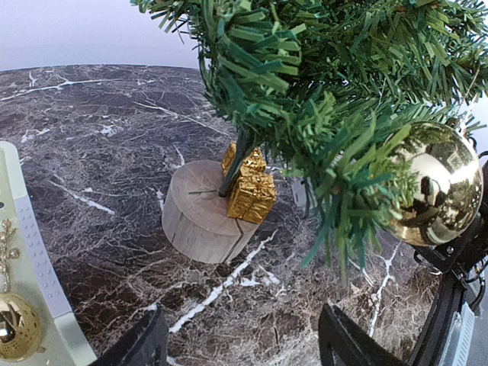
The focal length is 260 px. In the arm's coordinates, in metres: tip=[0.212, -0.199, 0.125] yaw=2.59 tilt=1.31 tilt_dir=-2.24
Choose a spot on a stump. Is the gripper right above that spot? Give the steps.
Stump: at (199, 229)
Going straight down, the gripper lands at: (183, 365)
Error right in the image ~ -0.008 m (measured in the arm's xy plane; from this camera angle, the point appears right of the landing spot)
Error up in the image ~ 0.101 m
Image right, in the arm's axes = (cos(yaw), sin(yaw)) = (cos(2.59), sin(2.59)) = (-0.852, 0.524)
Image up, in the arm's axes = (-sin(yaw), cos(yaw)) = (-0.524, -0.852)
Move = error right * image right + error up * image up = -0.008 * (-0.852, 0.524) + 0.101 * (-0.524, -0.852) = (-0.046, -0.090) m
Target = tip + move = (0.212, -0.199) + (-0.046, -0.090) = (0.166, -0.289) m
Distance to move = sqrt((-0.046)**2 + (-0.090)**2) = 0.101 m
Lined up (within 0.02 m)? 0.101 >= 0.02, so no
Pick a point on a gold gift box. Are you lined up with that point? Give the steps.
Gold gift box: at (253, 197)
Going straight down, the gripper lands at: (183, 365)
Error right in the image ~ 0.027 m
Error up in the image ~ 0.120 m
Image right, in the arm's axes = (cos(yaw), sin(yaw)) = (cos(2.59), sin(2.59)) = (-0.852, 0.524)
Image up, in the arm's axes = (-sin(yaw), cos(yaw)) = (-0.524, -0.852)
Move = error right * image right + error up * image up = 0.027 * (-0.852, 0.524) + 0.120 * (-0.524, -0.852) = (-0.086, -0.088) m
Target = tip + move = (0.212, -0.199) + (-0.086, -0.088) = (0.126, -0.287) m
Distance to move = sqrt((-0.086)**2 + (-0.088)**2) = 0.123 m
Lined up (within 0.02 m)? 0.123 >= 0.02, so no
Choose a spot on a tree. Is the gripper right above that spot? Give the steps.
Tree: at (332, 68)
Going straight down, the gripper lands at: (183, 365)
Error right in the image ~ 0.024 m
Error up in the image ~ 0.106 m
Image right, in the arm's axes = (cos(yaw), sin(yaw)) = (cos(2.59), sin(2.59)) = (-0.852, 0.524)
Image up, in the arm's axes = (-sin(yaw), cos(yaw)) = (-0.524, -0.852)
Move = error right * image right + error up * image up = 0.024 * (-0.852, 0.524) + 0.106 * (-0.524, -0.852) = (-0.076, -0.078) m
Target = tip + move = (0.212, -0.199) + (-0.076, -0.078) = (0.136, -0.277) m
Distance to move = sqrt((-0.076)**2 + (-0.078)**2) = 0.109 m
Lined up (within 0.02 m)? 0.109 >= 0.02, so no
